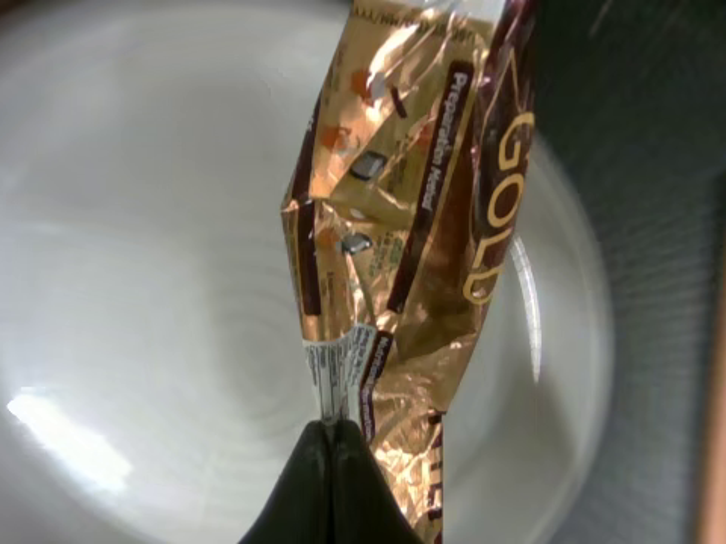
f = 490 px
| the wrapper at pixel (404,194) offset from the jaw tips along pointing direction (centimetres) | 2.2 |
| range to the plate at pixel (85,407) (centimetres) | 14.4 |
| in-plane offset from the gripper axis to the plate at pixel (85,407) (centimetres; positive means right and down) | (-7.3, 2.7) |
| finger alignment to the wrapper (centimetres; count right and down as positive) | (1.4, -4.4) |
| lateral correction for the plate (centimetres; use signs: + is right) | -7.3 |
